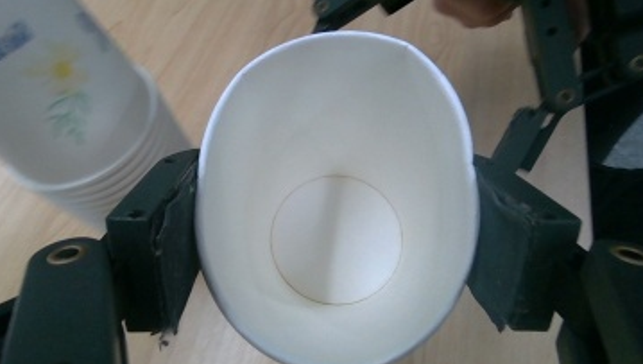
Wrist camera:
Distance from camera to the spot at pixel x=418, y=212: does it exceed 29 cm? no
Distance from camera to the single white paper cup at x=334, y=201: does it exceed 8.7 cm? yes
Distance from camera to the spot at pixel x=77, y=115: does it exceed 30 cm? no
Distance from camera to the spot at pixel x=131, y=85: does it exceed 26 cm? no
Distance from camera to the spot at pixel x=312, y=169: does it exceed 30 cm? no
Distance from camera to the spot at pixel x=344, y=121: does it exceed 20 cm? no
